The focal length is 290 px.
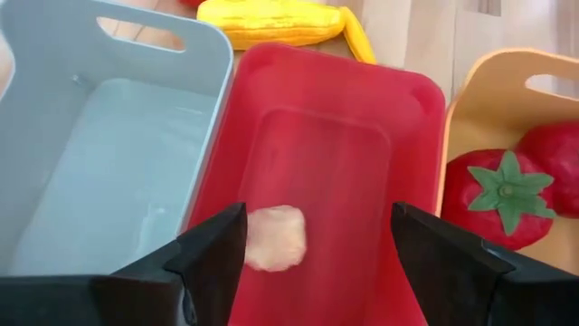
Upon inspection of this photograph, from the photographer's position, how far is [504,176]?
16.5cm

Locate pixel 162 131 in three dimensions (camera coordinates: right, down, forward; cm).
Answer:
(-10.1, -2.7, 22.7)

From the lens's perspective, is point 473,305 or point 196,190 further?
point 196,190

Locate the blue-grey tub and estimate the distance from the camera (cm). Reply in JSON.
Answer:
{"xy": [54, 108], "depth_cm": 20.6}

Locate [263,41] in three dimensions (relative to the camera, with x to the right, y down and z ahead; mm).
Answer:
(-23, -101, 238)

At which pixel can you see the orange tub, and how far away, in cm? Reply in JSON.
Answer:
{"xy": [493, 91], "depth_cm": 19.7}

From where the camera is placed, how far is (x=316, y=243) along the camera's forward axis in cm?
20.9

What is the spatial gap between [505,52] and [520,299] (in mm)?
167

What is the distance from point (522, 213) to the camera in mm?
159

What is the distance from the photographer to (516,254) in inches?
2.59

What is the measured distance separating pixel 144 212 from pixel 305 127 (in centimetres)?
13.6

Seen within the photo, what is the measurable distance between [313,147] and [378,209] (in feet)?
0.223

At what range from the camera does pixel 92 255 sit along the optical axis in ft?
0.657

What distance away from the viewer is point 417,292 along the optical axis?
3.49 inches

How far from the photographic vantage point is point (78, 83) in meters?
0.220

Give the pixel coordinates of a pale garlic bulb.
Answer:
(274, 237)

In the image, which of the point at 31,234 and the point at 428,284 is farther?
the point at 31,234

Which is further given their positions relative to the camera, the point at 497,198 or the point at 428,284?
the point at 497,198

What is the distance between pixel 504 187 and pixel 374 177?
0.083 metres

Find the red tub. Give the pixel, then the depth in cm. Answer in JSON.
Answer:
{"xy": [363, 118], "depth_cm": 23.0}

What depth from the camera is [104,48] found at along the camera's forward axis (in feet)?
0.666
